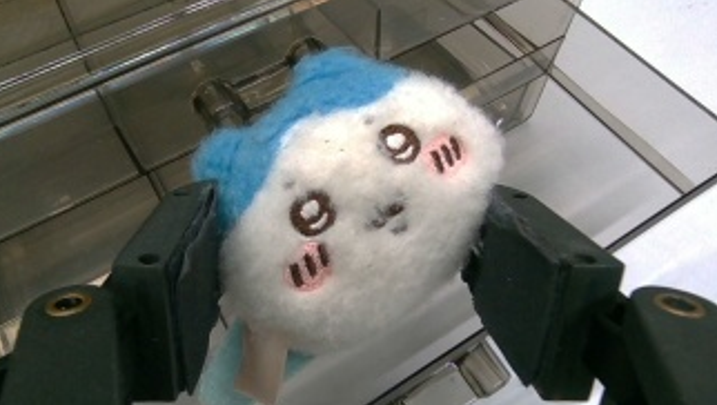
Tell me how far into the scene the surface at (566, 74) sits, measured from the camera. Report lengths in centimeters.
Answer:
17.9
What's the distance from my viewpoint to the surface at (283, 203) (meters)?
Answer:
0.077
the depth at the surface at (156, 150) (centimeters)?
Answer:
11.7
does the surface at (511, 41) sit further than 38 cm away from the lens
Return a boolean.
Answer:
false
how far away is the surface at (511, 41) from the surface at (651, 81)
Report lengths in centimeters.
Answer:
5.2
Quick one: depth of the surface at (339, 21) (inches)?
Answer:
4.7
